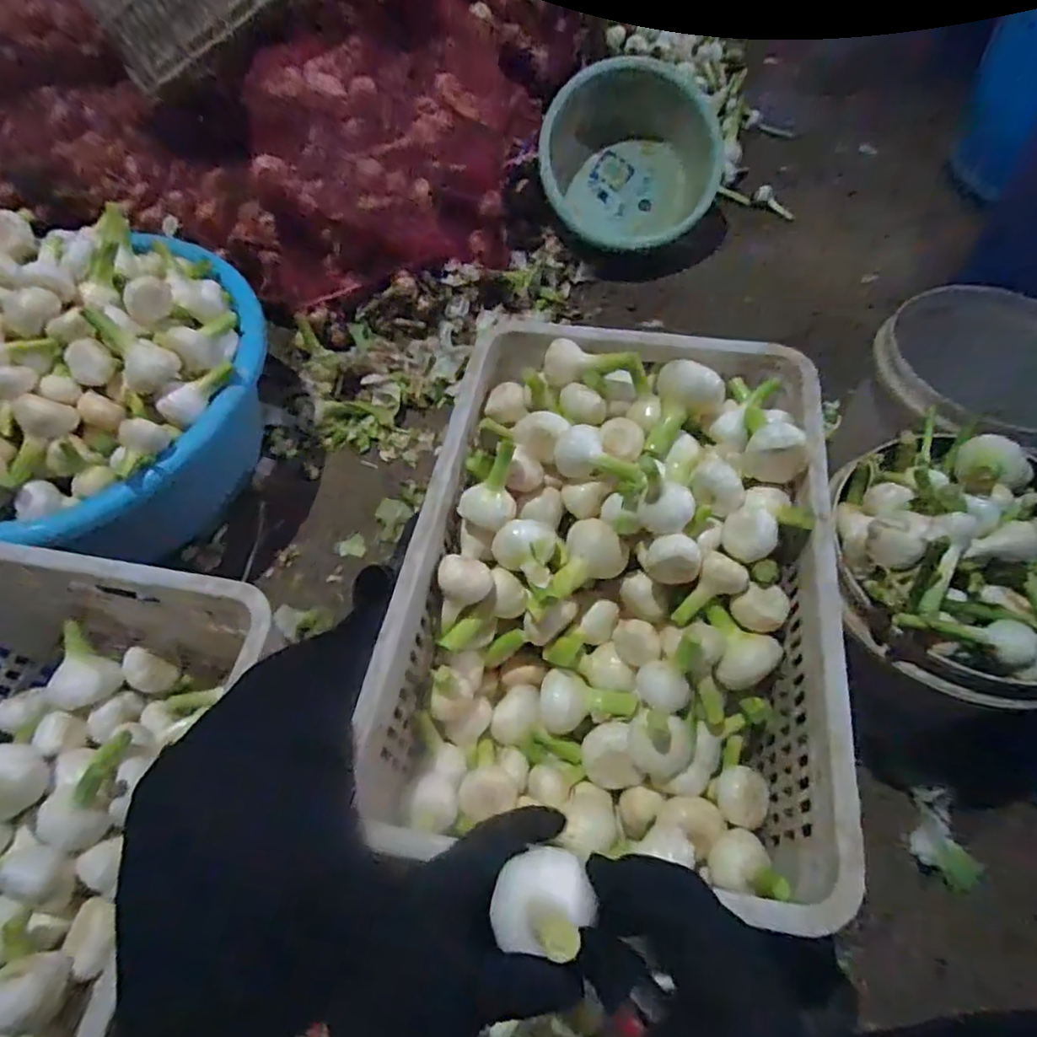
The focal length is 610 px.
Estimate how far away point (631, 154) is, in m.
1.095
